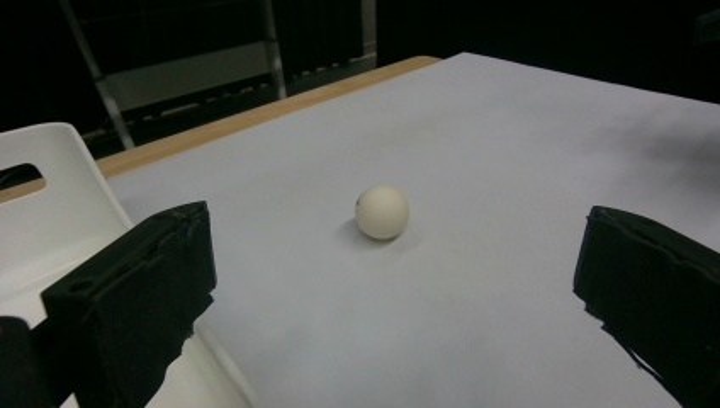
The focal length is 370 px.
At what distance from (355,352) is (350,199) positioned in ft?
0.473

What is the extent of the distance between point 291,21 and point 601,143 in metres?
2.036

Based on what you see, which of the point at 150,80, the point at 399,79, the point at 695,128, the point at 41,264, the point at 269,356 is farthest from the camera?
the point at 150,80

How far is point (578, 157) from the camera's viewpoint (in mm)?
367

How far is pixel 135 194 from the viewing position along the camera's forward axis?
332 millimetres

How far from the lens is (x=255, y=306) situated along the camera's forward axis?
229mm

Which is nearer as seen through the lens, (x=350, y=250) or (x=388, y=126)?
(x=350, y=250)

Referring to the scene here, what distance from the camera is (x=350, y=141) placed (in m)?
0.405

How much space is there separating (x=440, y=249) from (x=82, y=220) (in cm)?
26.4

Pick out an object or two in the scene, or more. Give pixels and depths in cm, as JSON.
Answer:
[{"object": "bin", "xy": [53, 211], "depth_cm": 25.6}, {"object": "ball", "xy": [382, 211], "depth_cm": 25.8}]

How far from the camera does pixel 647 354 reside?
68 millimetres

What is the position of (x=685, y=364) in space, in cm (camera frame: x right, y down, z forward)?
(5.6, 2.7, 6.2)

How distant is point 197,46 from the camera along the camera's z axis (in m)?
1.645

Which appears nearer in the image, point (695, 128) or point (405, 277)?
point (405, 277)

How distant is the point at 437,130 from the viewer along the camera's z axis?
1.390 feet

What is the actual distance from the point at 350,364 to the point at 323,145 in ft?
0.834

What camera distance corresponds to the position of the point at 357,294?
0.772 ft

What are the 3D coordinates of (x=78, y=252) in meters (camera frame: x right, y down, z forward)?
(-0.206, 0.036, 0.269)
